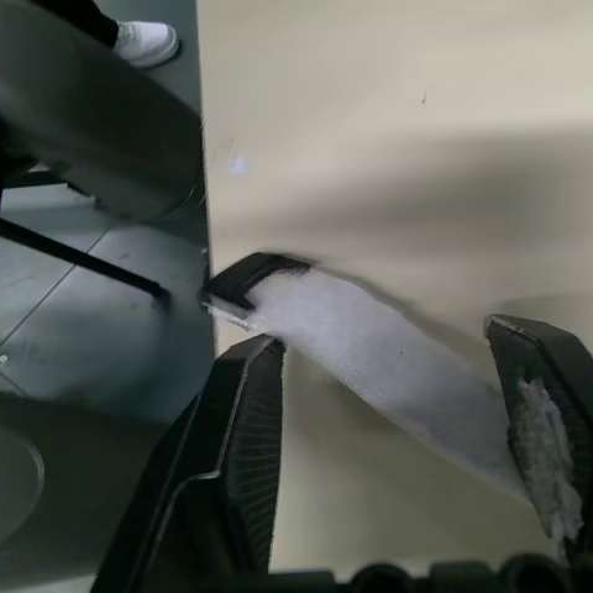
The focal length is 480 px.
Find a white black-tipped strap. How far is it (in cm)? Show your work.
Location: (372, 360)
Opposite edges: (360, 397), (411, 314)
Size in pixels = √((411 − 360)² + (397 − 314)²) = 97 px
True size ≈ 2.2 cm
Distance from the camera = focal length × true size ÷ size in pixels = 480 × 2.2 ÷ 97 = 10.9 cm
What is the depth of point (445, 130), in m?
0.126
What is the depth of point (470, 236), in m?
0.116
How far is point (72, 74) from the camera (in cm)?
27.2
